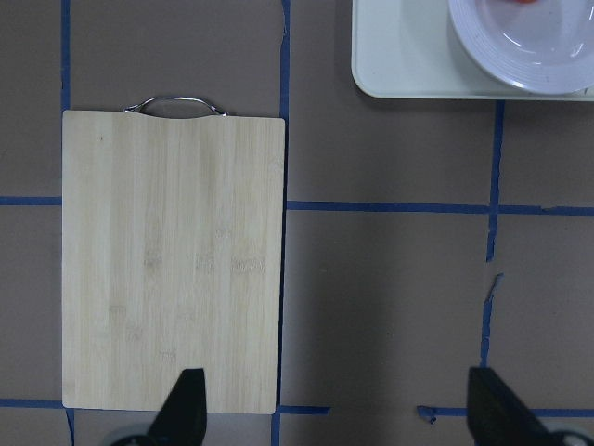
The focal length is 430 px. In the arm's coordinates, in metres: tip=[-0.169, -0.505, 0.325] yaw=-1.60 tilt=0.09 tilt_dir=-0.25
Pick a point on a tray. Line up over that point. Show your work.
Tray: at (399, 56)
Spot straight below the gripper: (307, 267)
Offset right in the picture ≈ 0.106 m
Offset up in the picture ≈ 0.230 m
Picture right, in the arm's axes = (cos(yaw), sin(yaw)) = (cos(-1.60), sin(-1.60)) = (-0.029, -1.000)
Picture up, in the arm's axes = (-sin(yaw), cos(yaw)) = (1.000, -0.029)
Move = offset right × picture right + offset up × picture up = 0.106 × (-0.029, -1.000) + 0.230 × (1.000, -0.029) = (0.227, -0.113) m
New position = tip + move = (-0.169, -0.505) + (0.227, -0.113) = (0.058, -0.618) m
Length of the move = √(0.227² + (-0.113)²) = 0.254 m
Lined up to begin with (within 0.02 m)? 0.254 ≥ 0.02, so no
